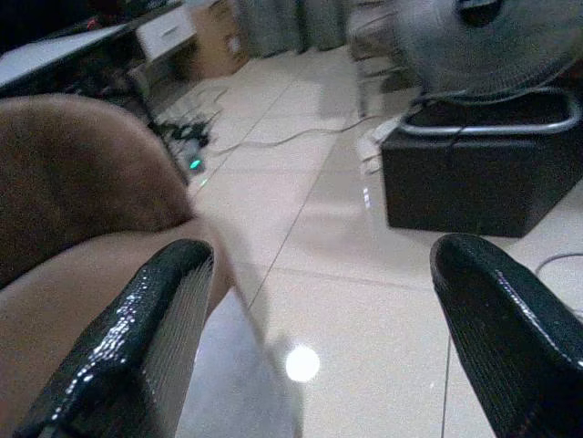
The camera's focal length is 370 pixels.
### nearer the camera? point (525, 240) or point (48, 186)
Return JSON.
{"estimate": "point (48, 186)"}

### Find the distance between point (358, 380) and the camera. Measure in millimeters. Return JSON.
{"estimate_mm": 852}

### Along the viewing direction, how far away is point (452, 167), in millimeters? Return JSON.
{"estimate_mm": 953}

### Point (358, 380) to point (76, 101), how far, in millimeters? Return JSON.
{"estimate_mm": 907}

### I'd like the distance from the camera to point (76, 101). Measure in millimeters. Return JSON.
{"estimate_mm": 863}

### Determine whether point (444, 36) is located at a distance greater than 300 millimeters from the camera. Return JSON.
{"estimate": true}

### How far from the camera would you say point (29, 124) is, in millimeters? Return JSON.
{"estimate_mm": 861}

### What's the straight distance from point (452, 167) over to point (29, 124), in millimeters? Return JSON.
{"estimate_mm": 1018}

